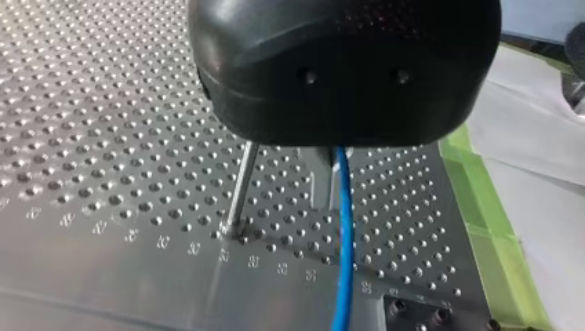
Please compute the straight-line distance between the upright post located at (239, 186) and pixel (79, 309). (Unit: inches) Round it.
4 inches
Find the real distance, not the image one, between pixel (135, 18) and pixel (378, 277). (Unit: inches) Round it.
15 inches
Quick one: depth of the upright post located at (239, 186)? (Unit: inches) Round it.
10 inches
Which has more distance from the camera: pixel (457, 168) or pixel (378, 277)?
pixel (457, 168)
